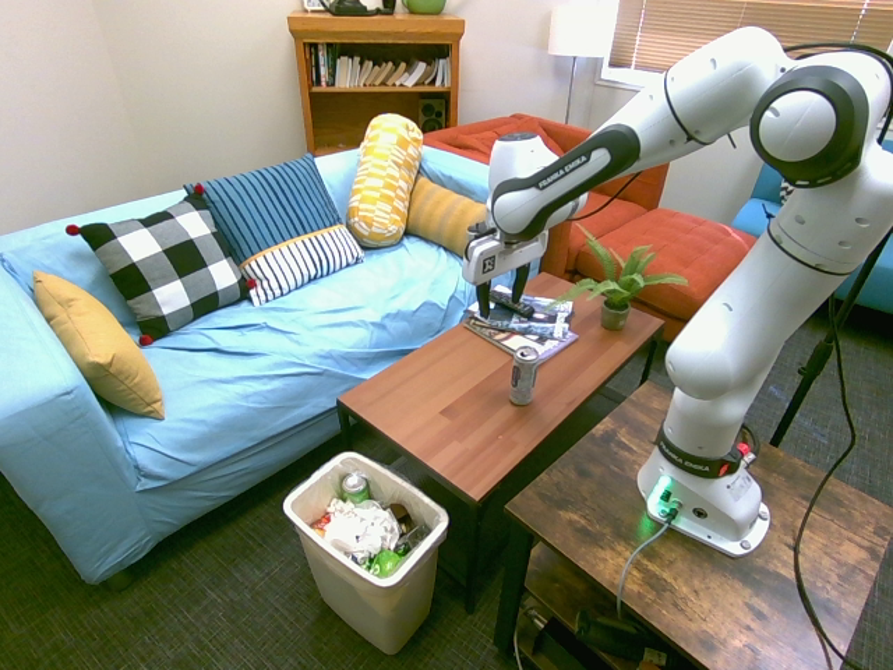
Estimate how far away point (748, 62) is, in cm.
62.2
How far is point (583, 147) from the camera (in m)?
0.75
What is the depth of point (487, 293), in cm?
106.8
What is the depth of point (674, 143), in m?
0.71
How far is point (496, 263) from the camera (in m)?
1.03
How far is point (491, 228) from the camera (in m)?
1.00
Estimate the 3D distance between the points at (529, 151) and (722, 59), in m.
0.32
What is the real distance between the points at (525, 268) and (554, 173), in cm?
33.6
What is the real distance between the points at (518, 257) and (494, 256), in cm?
6.6
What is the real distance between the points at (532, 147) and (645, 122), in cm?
22.8
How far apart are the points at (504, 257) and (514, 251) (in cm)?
2.6
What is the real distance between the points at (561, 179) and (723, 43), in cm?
24.2
